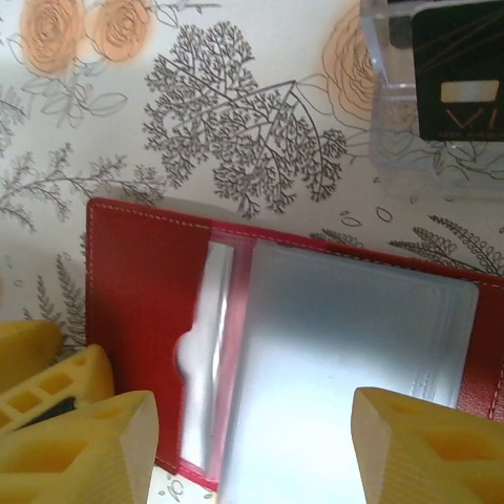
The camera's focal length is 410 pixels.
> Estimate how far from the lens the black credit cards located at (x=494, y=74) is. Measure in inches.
3.2in
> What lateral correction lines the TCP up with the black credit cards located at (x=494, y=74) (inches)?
Right 1.9in
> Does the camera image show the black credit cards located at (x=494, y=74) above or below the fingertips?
Above
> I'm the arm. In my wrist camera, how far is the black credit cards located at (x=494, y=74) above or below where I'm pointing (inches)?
Up 2.7in
